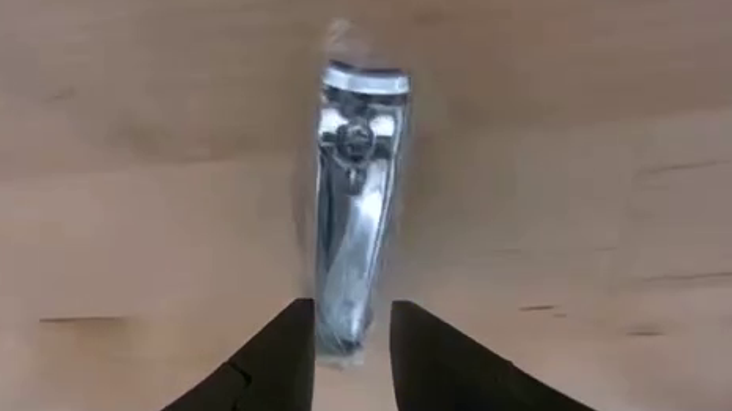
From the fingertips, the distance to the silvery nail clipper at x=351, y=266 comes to 1.1 cm.
